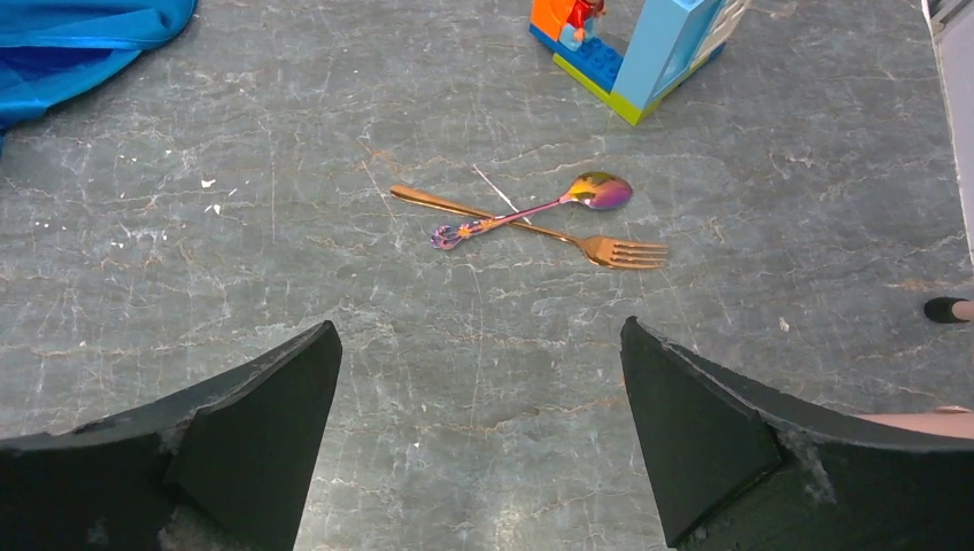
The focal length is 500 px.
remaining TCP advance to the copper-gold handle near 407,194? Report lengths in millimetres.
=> 214 millimetres
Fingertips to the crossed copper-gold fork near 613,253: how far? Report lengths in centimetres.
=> 24.9 centimetres
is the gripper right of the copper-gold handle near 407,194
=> yes
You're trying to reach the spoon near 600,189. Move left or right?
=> right
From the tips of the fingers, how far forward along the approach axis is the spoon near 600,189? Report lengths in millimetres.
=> 213 millimetres
